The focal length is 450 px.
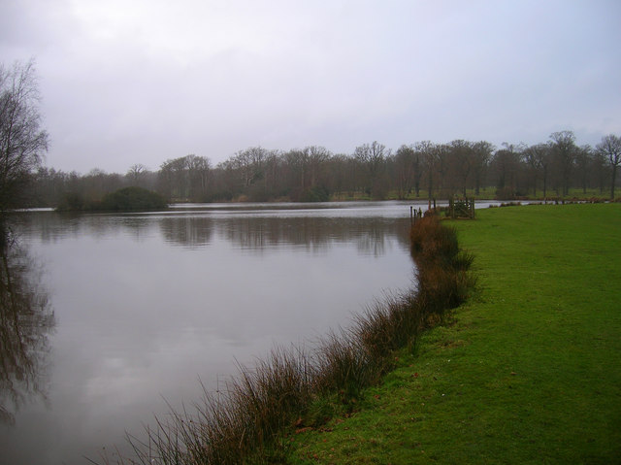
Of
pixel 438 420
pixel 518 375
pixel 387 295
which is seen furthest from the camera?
pixel 387 295

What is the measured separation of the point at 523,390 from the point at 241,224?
3266 cm

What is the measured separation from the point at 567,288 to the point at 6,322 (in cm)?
1213

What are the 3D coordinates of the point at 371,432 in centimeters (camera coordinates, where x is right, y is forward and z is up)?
(56, 413, -186)

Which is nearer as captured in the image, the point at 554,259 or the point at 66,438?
the point at 66,438

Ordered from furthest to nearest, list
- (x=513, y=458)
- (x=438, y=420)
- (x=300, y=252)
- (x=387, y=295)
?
(x=300, y=252)
(x=387, y=295)
(x=438, y=420)
(x=513, y=458)

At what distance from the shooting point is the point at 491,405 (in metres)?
4.34

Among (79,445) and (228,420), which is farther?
(79,445)

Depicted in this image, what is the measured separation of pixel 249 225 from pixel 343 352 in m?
29.6

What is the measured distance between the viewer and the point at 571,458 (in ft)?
11.2

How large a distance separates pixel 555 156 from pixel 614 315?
7559cm

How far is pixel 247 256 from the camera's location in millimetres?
19281

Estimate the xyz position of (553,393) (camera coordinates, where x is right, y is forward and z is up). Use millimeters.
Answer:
(2438, 4465, -1615)

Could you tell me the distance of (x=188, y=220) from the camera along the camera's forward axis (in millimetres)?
43344

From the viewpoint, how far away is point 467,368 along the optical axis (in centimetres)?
537

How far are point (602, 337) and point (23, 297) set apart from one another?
1397 centimetres

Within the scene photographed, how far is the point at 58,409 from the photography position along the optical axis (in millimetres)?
6324

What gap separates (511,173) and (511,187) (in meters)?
3.59

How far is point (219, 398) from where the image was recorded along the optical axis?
20.5ft

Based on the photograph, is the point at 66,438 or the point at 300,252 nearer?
the point at 66,438

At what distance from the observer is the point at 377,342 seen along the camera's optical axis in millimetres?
7059

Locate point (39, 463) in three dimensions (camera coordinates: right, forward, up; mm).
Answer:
(-3086, 5066, -2628)

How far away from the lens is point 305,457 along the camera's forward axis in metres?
3.84
